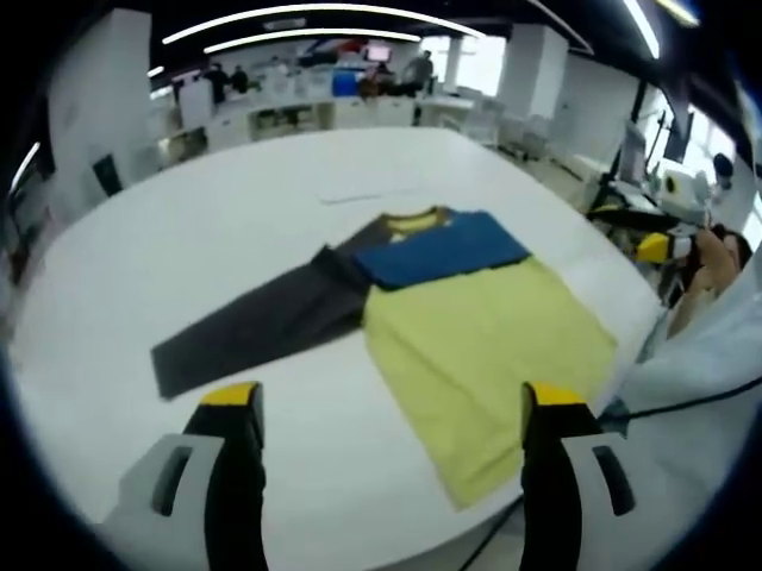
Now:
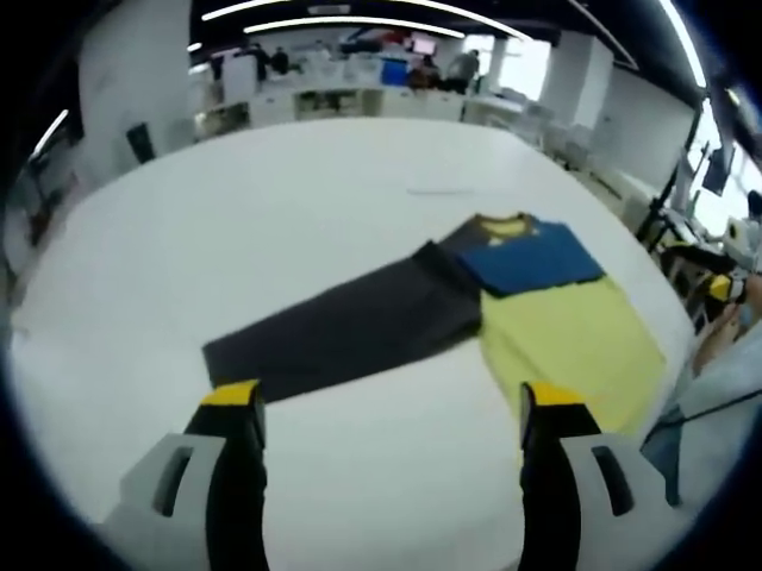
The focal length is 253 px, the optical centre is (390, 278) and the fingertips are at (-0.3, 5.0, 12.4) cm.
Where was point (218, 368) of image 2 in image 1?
[162, 370]
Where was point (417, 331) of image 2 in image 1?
[301, 328]
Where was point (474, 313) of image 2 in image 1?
[354, 308]
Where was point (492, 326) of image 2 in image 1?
[376, 319]
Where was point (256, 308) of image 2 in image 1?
[191, 315]
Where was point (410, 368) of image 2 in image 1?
[294, 360]
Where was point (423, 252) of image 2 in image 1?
[321, 257]
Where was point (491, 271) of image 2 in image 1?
[385, 267]
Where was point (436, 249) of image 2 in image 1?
[332, 252]
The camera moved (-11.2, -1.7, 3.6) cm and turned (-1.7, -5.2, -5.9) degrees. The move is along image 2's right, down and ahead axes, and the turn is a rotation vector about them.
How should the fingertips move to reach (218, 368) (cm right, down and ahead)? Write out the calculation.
Match in image 1: (162, 370)
Lens distortion: too large to triangulate
Estimated depth ~ 21.0 cm
Right of the camera ~ -18.3 cm
Down from the camera ~ 9.7 cm
From the fingertips = (right, down, depth) - fingertips = (-18.3, 9.7, 21.0) - (-0.3, 5.0, 12.4) = (-18.0, 4.7, 8.6) cm
If I closed now, would that point be between the fingertips? no
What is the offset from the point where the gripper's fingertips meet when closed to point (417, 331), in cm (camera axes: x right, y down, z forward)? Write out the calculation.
Match in image 1: (301, 328)
Lens distortion: small
Without the rotation = (301, 328) rotated by (1.7, 5.2, 5.9) degrees = (322, 311)
Disparity in x = 322 - 417 = -95 px
Pixels from centre = 322 - 390 = -68 px
Depth = (focal length * move right - pixels from centre * move ahead) / disparity = (253 * (-11.2) - (-68) * 3.6) / (-95) = (-2833.6 - (-244.8)) / (-95) = -2588.8 / (-95) = 27.3 cm
Right of the camera = (x - centre x) * depth / focal length = (417 - 390) * 27.3 / 253 = 2.9 cm
Down from the camera = (y - centre y) * depth / focal length = (331 - 278) * 27.3 / 253 = 5.7 cm
From the fingertips = (right, down, depth) - fingertips = (2.9, 5.7, 27.3) - (-0.3, 5.0, 12.4) = (3.2, 0.7, 14.9) cm
If I closed now, would that point be between the fingertips? no
